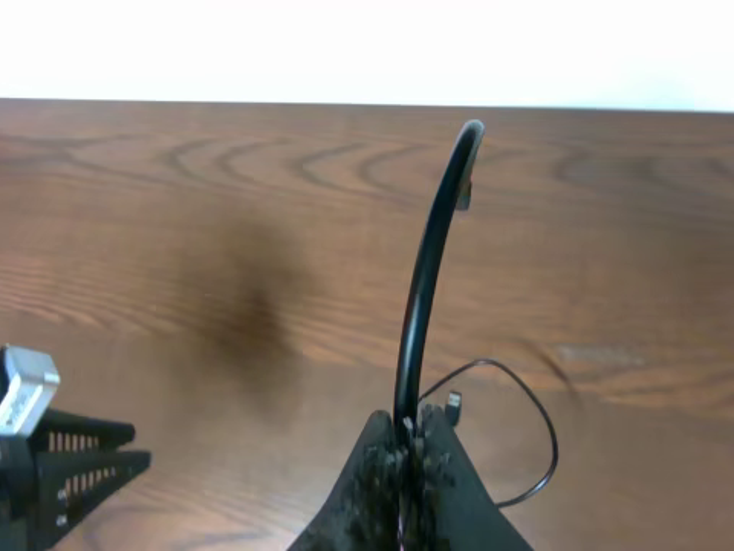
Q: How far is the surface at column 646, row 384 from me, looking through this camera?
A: 473mm.
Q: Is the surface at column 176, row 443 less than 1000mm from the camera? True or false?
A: True.
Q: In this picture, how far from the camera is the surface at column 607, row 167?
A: 562mm.
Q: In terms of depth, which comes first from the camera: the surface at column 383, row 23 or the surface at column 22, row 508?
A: The surface at column 22, row 508.
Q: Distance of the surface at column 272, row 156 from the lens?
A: 680mm.
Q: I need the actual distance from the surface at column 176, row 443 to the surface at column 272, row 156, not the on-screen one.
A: 376mm.
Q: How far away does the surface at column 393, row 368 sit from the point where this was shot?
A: 540mm.
